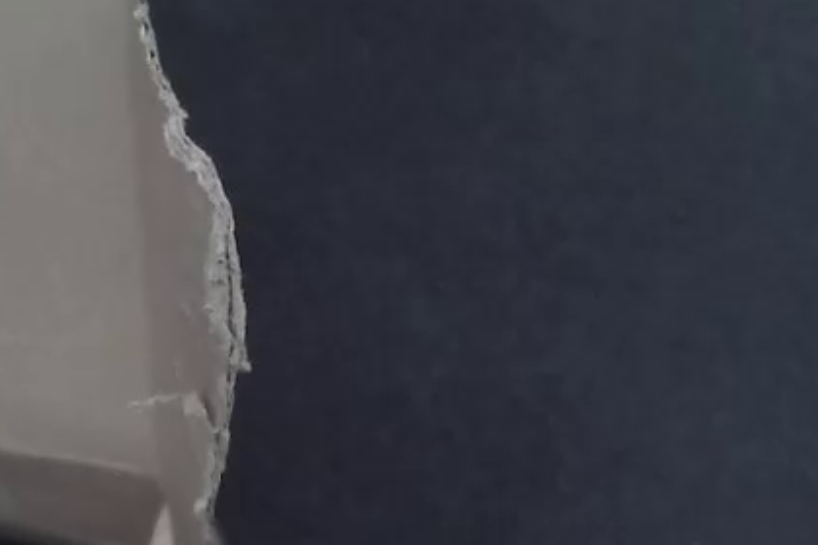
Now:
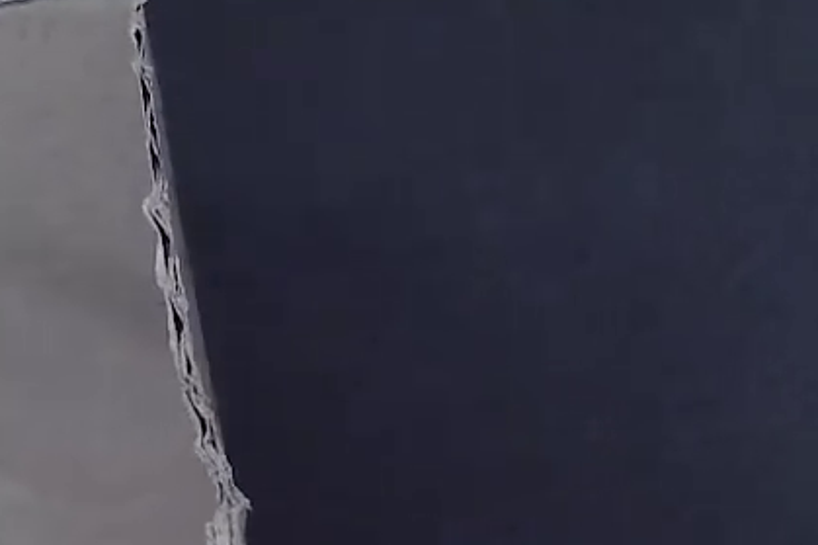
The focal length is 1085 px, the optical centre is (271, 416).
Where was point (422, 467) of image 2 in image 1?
[297, 406]
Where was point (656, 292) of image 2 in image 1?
[495, 269]
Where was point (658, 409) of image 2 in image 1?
[497, 357]
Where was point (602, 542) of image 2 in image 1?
[451, 459]
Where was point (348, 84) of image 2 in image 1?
[239, 118]
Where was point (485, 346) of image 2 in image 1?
[349, 313]
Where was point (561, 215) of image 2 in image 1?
[414, 214]
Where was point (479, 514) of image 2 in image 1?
[345, 440]
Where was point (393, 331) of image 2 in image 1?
[272, 303]
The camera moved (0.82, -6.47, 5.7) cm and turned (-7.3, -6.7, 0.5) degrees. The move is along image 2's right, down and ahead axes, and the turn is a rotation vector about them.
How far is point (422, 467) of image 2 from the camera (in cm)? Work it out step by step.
Match in image 1: (297, 406)
Lens distortion: small
Corrected for the turn = (297, 406) rotated by (7.3, 6.7, -0.5) degrees = (425, 265)
Disparity in y = 265 - 467 = -202 px
Pixels from centre = 265 - 416 = -151 px
Depth = (focal length * move down - pixels from centre * move ahead) / disparity = (1085 * (-6.47) - (-151) * 5.7) / (-202) = (-7019.95 - (-860.7)) / (-202) = -6159.25 / (-202) = 30.5 cm
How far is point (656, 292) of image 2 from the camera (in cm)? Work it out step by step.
Match in image 1: (495, 269)
Lens distortion: too large to triangulate
Depth ≈ 30.4 cm
